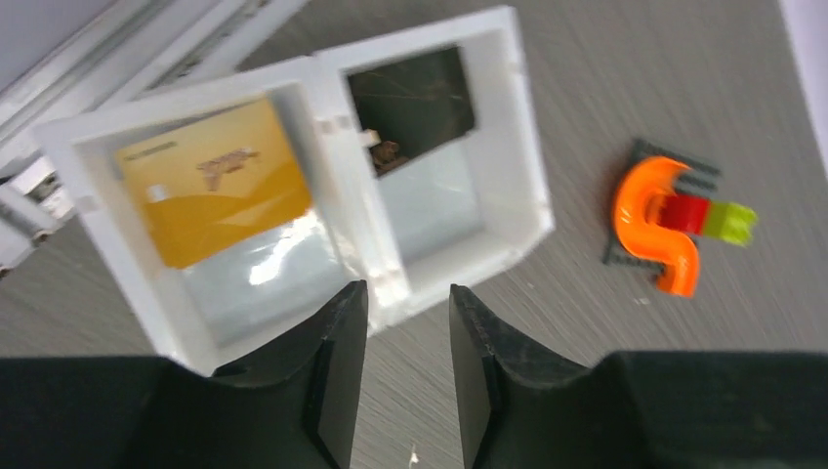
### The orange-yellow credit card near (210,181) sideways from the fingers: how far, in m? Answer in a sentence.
To line the gripper up with the orange-yellow credit card near (210,181), it needs to move 0.111 m left.

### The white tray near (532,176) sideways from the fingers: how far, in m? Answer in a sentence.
To line the gripper up with the white tray near (532,176), it needs to move 0.080 m right.

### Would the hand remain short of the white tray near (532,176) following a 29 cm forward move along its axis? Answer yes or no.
No

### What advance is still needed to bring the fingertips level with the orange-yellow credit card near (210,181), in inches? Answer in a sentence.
Moving straight along its axis, the tool tip reaches the level of the orange-yellow credit card near (210,181) after 3.7 in.

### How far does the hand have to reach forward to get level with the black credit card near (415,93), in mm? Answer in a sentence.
Depth-wise, along the approach, the black credit card near (415,93) lies in front of the fingers by 162 mm.

